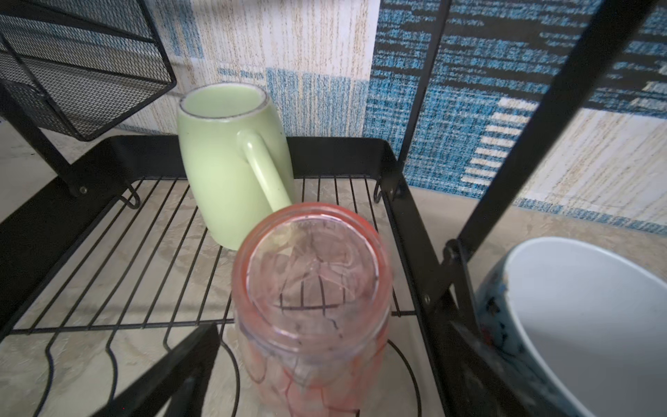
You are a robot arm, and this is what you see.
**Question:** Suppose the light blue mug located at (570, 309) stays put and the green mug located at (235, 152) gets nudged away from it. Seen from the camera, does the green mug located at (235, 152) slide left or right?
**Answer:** left

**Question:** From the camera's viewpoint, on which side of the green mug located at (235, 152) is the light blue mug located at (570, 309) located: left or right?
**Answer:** right

